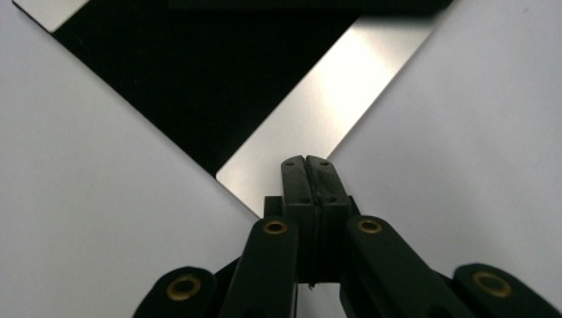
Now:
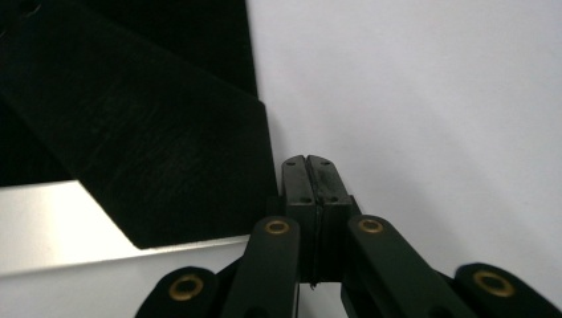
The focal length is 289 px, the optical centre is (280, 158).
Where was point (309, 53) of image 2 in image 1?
out of view
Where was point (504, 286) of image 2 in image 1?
on the gripper
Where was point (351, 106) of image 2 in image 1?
out of view
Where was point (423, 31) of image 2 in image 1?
out of view
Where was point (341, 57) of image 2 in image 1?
out of view
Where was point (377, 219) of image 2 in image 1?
on the gripper
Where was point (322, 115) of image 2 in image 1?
out of view
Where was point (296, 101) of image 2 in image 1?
out of view
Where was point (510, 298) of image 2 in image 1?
on the gripper
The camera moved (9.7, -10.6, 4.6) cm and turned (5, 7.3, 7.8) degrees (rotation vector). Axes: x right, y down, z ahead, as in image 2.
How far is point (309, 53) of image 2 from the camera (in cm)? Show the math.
Match in image 1: out of view, so can't triangulate
Estimated depth ≈ 13.5 cm
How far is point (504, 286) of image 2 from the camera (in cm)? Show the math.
Match in image 1: it moves with the camera, so can't triangulate
Estimated depth ≈ 5.2 cm
